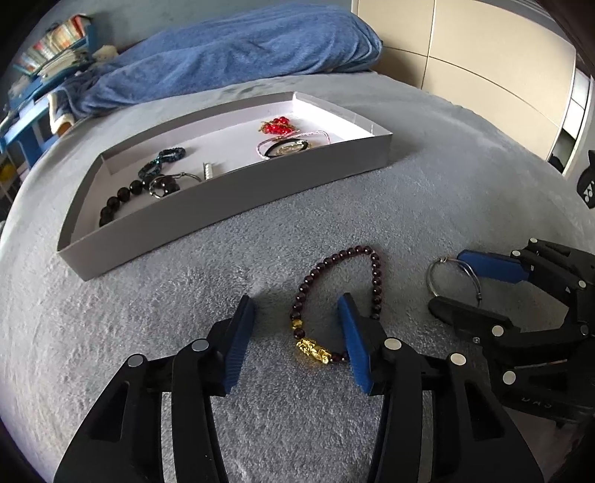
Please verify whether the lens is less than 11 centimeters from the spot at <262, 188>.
No.
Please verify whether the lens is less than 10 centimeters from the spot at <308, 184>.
No.
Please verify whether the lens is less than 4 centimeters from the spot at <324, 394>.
No.
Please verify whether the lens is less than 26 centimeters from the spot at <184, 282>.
Yes.
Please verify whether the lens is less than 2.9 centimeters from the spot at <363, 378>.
No.
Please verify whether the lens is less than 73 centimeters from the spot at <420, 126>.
Yes.
